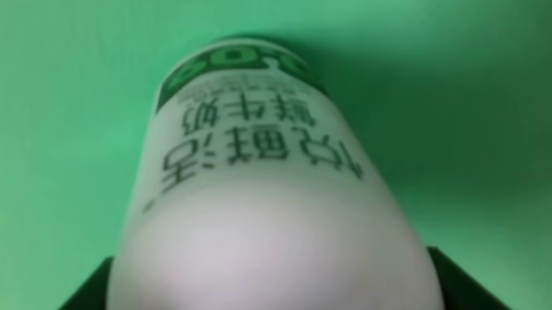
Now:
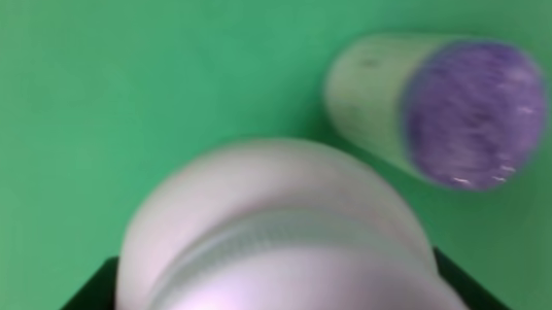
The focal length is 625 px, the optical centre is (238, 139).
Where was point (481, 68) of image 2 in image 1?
out of view
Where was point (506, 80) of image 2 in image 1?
out of view
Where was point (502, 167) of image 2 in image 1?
out of view
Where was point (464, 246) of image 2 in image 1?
out of view
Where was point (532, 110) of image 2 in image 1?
out of view
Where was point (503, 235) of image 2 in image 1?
out of view
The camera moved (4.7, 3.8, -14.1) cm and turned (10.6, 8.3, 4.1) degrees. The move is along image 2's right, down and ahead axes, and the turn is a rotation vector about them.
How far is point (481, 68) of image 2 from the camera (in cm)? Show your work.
In image 1: out of view, so can't triangulate
Depth ≈ 23.2 cm
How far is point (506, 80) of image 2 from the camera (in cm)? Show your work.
In image 1: out of view, so can't triangulate
Depth ≈ 23.2 cm
